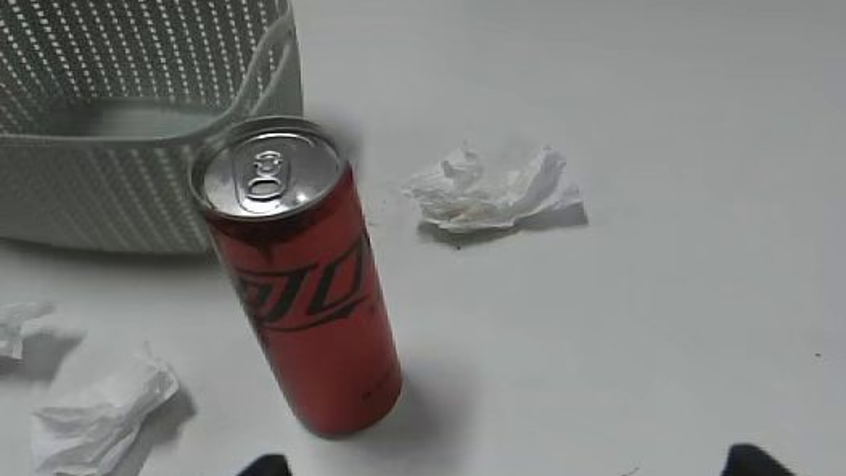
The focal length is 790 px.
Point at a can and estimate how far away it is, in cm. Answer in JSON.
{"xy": [274, 185], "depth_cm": 28.0}
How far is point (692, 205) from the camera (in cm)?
47.4
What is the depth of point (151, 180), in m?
0.407
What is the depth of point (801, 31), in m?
0.578
